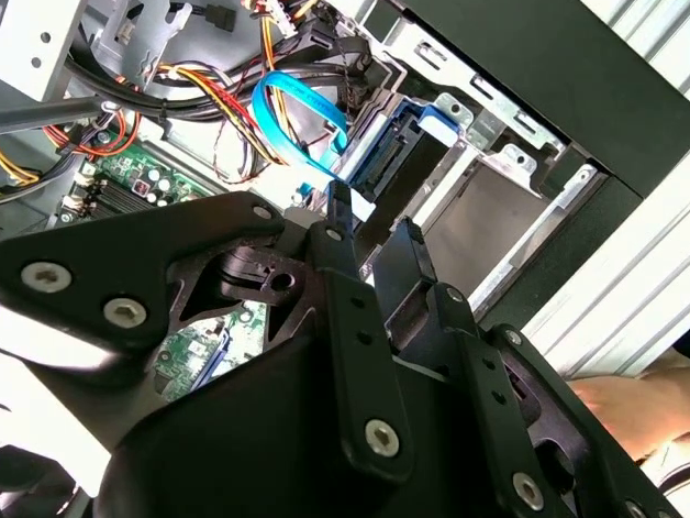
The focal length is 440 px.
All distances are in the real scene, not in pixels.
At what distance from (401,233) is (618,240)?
1.003ft

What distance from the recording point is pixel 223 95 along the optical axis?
0.247 metres

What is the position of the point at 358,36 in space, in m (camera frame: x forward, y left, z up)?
(0.255, -0.008, 0.132)

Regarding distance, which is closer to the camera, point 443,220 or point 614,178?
point 614,178

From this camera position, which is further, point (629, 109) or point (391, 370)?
point (629, 109)

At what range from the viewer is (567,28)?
0.149 m

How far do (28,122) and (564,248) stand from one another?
0.263 meters

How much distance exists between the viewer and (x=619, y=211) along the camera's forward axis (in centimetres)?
17.5

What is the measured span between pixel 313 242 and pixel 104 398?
0.060m

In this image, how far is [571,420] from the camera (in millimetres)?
98

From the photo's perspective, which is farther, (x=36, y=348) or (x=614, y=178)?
(x=614, y=178)

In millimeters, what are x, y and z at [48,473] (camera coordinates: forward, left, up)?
(316, 217, -157)

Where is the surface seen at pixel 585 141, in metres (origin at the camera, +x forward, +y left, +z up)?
(0.164, -0.092, 0.045)

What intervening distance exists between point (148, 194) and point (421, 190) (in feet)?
0.718

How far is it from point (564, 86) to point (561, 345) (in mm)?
318

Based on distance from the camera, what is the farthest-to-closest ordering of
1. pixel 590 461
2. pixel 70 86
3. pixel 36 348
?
pixel 70 86 → pixel 590 461 → pixel 36 348

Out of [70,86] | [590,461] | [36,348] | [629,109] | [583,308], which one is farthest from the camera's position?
[583,308]

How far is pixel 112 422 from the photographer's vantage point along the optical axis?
63mm

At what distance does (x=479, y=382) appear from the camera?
0.286 ft

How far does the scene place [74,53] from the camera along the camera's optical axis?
210 mm

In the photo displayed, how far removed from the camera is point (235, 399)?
67mm

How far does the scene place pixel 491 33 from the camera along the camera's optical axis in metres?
0.149

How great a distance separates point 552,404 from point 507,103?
0.365 feet
